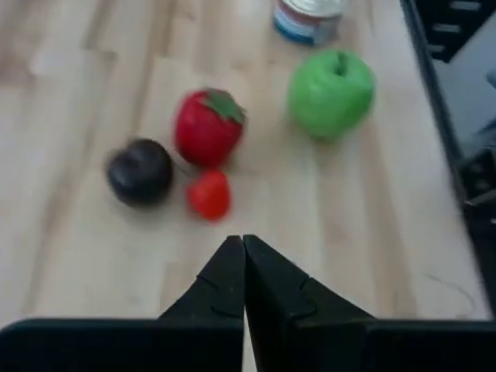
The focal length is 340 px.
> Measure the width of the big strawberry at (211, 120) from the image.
0.057 meters
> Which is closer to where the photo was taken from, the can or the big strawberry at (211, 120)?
the big strawberry
